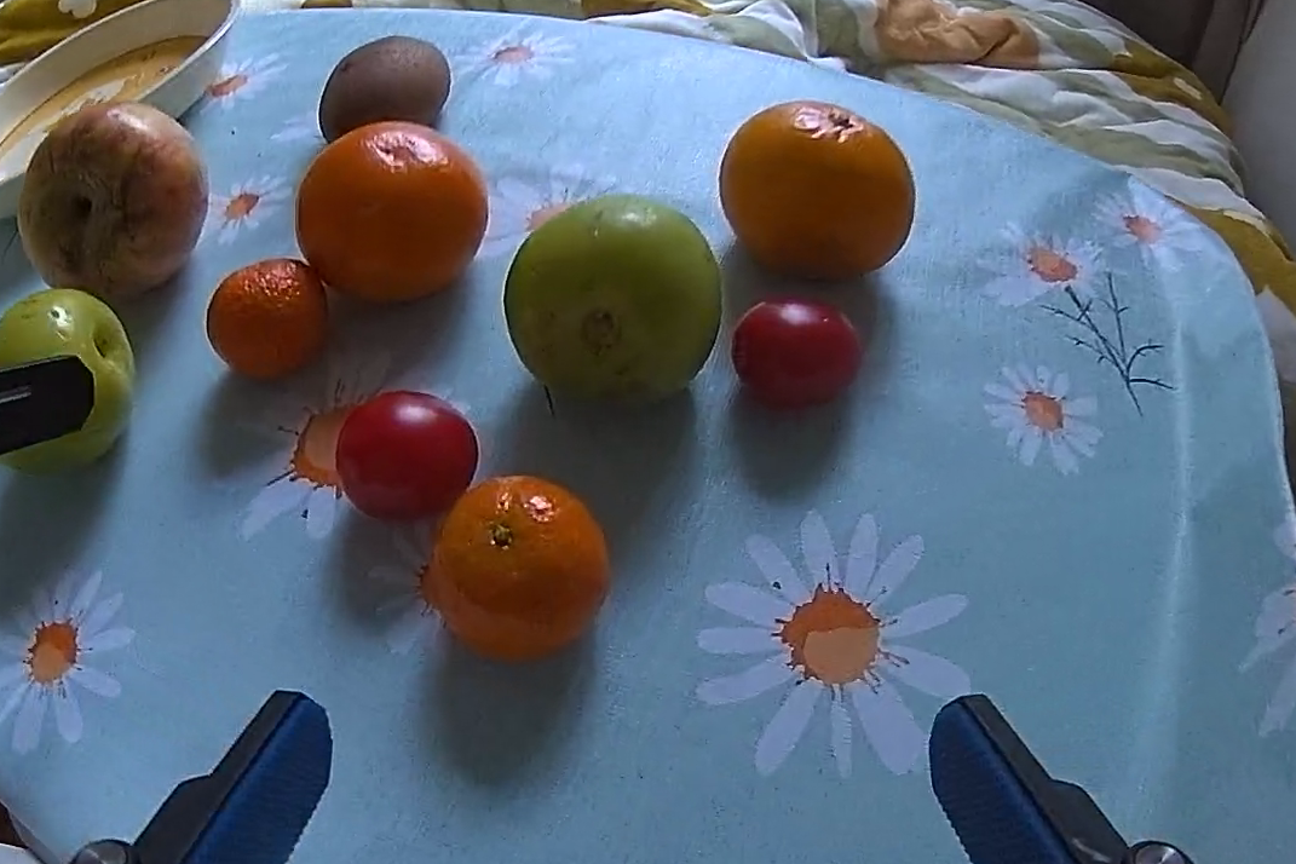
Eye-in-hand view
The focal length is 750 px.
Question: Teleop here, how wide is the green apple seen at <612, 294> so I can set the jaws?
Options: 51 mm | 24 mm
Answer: 51 mm

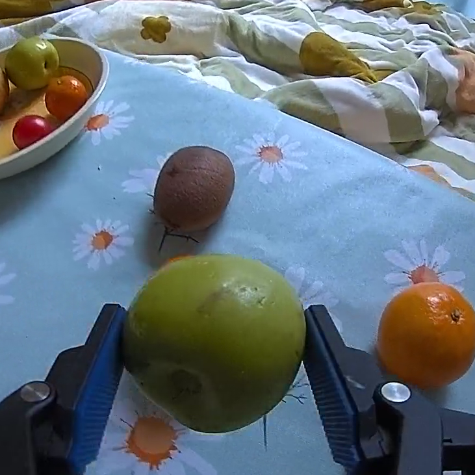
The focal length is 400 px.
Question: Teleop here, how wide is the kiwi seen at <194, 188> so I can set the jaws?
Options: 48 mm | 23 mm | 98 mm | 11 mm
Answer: 48 mm

